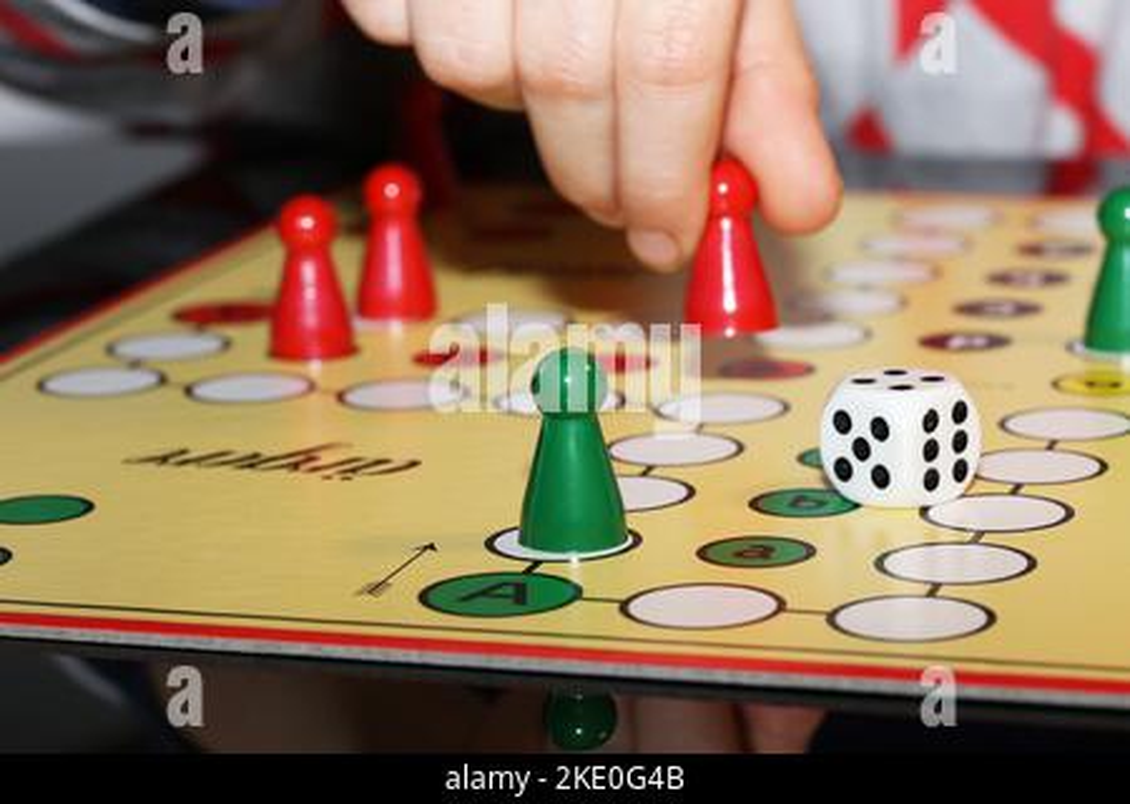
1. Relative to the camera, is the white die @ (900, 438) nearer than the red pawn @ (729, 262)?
Yes
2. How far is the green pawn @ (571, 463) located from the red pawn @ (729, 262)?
8.7 cm
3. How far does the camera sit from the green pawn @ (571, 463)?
38.5 cm
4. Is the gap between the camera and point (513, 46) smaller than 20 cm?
No
